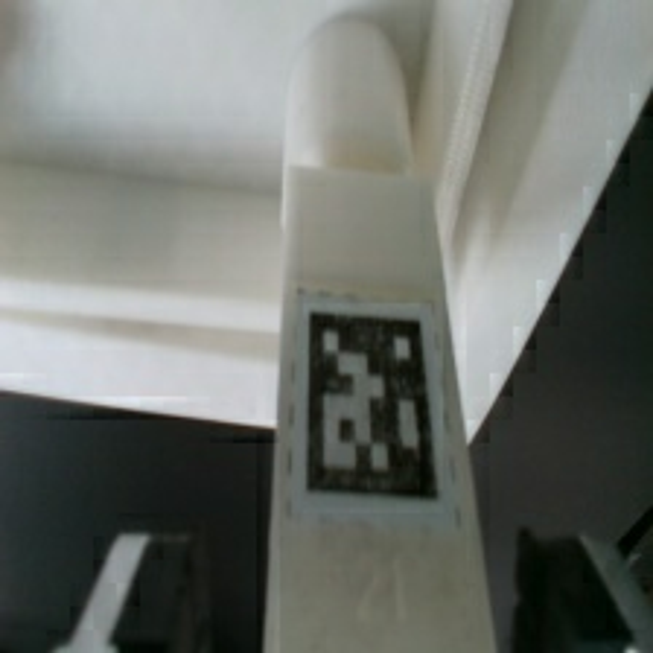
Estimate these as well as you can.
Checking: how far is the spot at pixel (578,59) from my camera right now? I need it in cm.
10 cm
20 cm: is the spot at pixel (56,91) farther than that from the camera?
no
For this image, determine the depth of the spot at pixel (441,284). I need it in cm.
9 cm
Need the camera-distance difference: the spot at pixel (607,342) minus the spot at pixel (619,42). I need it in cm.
9 cm
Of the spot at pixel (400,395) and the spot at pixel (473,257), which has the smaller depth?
the spot at pixel (400,395)
